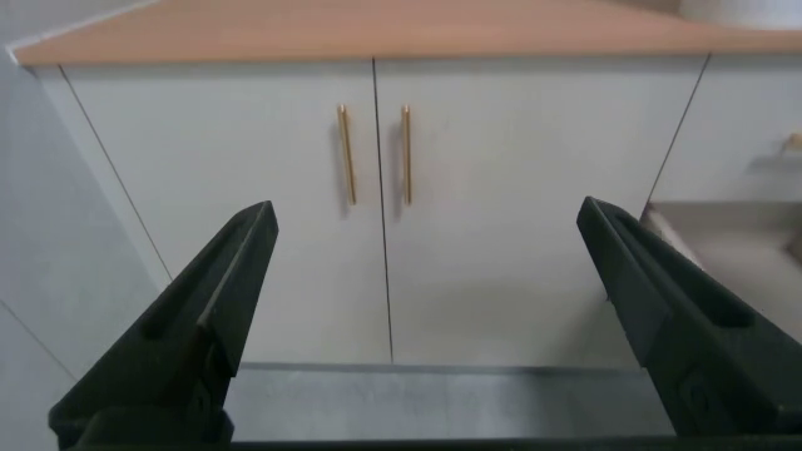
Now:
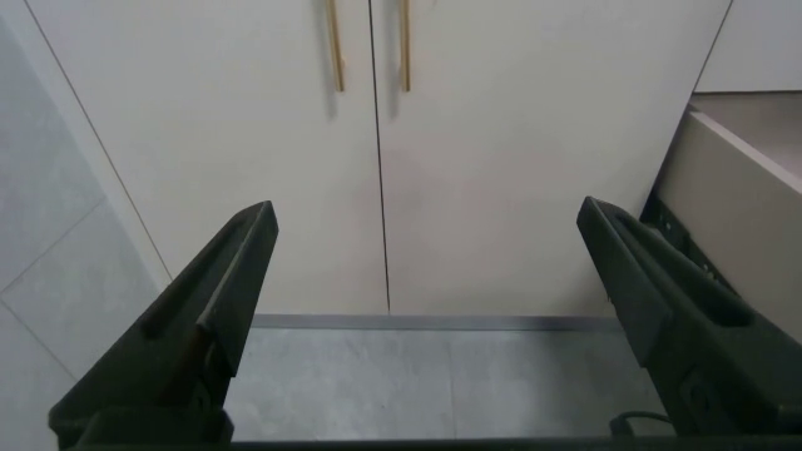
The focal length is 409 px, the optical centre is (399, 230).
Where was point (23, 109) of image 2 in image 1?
[86, 218]
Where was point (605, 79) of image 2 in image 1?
[576, 191]
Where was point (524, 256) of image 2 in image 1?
[511, 318]
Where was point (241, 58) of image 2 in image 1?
[268, 175]
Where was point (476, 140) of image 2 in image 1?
[468, 234]
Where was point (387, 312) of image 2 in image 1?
[390, 361]
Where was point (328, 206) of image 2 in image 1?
[340, 281]
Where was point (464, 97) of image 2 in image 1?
[457, 203]
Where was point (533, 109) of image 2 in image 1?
[515, 212]
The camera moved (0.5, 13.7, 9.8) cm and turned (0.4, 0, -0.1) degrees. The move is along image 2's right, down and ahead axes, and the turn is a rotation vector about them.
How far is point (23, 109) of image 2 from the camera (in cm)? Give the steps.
Same point in image 1: (86, 218)
Lens distortion: small
Without the rotation = (86, 218) rotated by (-0.4, 0, 0.1) degrees = (86, 220)
Shift in y = 220 − 109 = 111 px
Pixels from centre = 220 − 230 = -10 px
Depth = (focal length × move down − pixels from centre × move ahead) ÷ shift = (409 × 13.7 − (-10) × 9.8) ÷ 111 = (5603.3 − (-98)) ÷ 111 = 5701.3 ÷ 111 = 51.4 cm
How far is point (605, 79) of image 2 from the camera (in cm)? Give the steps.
Same point in image 1: (576, 191)
Lens distortion: small
Without the rotation = (576, 191) rotated by (-0.4, 0, 0.1) degrees = (576, 194)
Shift in y = 194 − 79 = 115 px
Pixels from centre = 194 − 230 = -36 px
Depth = (focal length × move down − pixels from centre × move ahead) ÷ shift = (409 × 13.7 − (-36) × 9.8) ÷ 115 = (5603.3 − (-352.8)) ÷ 115 = 5956.1 ÷ 115 = 51.8 cm
